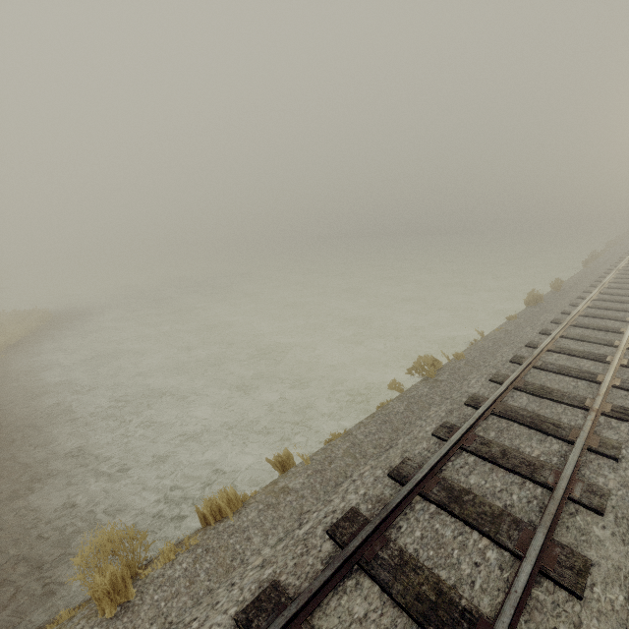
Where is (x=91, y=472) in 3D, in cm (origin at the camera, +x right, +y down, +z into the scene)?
(-488, 346, 689)

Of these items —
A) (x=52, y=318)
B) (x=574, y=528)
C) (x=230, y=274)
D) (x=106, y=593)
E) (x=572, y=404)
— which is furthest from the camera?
(x=230, y=274)

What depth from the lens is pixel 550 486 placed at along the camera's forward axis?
15.5ft

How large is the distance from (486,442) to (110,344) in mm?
15863

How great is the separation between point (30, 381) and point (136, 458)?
24.6 ft

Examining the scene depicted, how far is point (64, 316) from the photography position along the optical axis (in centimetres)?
2044

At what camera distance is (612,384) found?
7.21 metres

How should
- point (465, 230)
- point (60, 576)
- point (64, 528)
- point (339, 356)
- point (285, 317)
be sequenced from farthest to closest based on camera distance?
point (465, 230), point (285, 317), point (339, 356), point (64, 528), point (60, 576)

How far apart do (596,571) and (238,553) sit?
437 cm

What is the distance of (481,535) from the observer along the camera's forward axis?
13.6 ft

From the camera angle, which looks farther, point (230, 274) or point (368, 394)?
point (230, 274)

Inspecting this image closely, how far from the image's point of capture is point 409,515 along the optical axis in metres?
4.50

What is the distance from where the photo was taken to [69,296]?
92.4ft

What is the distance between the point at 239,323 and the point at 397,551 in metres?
14.5

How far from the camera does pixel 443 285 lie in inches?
950

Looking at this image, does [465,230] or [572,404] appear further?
[465,230]

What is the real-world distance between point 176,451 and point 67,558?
8.52ft

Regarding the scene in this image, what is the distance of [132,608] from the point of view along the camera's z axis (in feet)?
12.3

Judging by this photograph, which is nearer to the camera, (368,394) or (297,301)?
(368,394)

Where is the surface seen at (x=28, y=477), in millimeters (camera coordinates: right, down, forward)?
(-6188, 3525, 6816)

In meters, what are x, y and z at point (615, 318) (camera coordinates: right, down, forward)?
(10.69, 0.16, 11.16)

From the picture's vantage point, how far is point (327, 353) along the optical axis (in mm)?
12953
